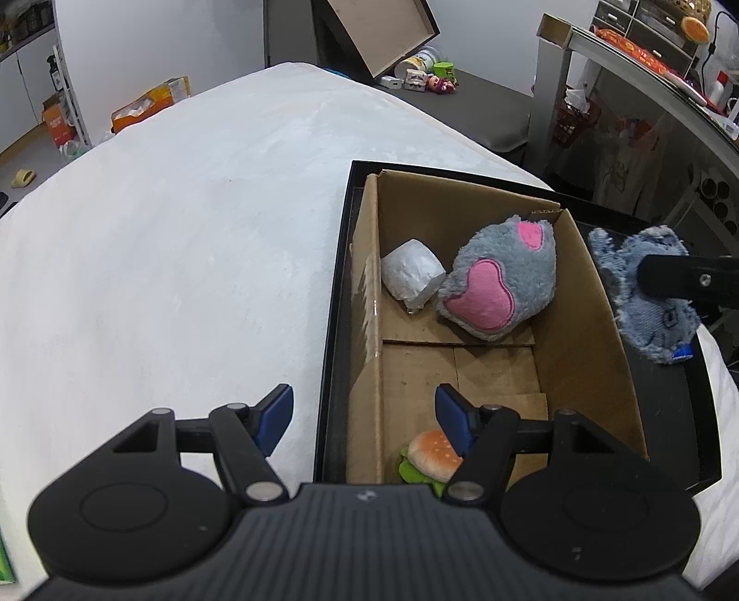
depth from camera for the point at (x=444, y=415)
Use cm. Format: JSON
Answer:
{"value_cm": 12}
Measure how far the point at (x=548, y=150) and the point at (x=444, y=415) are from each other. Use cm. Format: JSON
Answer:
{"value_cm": 66}
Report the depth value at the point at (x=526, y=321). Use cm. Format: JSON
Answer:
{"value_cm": 27}
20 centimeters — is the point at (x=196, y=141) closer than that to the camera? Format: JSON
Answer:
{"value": false}
